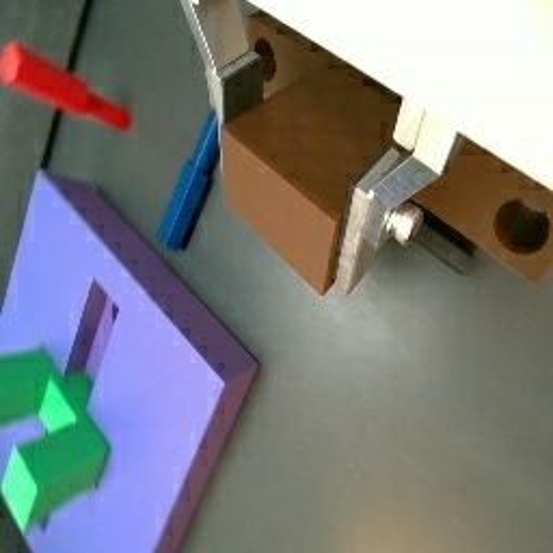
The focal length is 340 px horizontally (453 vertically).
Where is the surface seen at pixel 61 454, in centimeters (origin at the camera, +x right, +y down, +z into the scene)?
(-14.8, 9.4, 23.8)

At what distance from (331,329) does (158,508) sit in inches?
6.26

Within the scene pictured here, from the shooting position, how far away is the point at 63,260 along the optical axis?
285 millimetres

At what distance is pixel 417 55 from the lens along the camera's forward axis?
0.218 ft

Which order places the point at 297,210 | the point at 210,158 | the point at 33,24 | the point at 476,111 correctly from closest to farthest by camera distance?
the point at 476,111 < the point at 297,210 < the point at 210,158 < the point at 33,24

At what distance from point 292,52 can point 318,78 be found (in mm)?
36

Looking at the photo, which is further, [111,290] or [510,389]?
[111,290]

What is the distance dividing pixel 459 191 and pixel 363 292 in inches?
3.42

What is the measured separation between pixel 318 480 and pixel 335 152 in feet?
0.61

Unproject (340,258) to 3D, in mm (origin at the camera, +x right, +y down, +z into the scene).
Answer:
(27, -6, 133)

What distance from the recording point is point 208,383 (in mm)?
224

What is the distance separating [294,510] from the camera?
0.843 feet

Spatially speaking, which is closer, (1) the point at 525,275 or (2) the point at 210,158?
(1) the point at 525,275

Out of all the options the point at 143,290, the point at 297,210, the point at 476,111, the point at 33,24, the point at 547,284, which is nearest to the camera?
the point at 476,111

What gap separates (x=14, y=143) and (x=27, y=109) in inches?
1.25

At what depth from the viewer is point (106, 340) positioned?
0.963 feet

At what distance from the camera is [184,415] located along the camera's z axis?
23.3cm

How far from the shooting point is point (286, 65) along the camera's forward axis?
0.21 m

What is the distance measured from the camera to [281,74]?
217 mm

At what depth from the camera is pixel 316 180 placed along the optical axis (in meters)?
0.13

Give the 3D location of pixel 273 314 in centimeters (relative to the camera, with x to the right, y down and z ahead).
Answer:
(0.2, 2.1, 26.3)

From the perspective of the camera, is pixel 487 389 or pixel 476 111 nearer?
pixel 476 111

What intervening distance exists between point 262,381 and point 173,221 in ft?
0.40
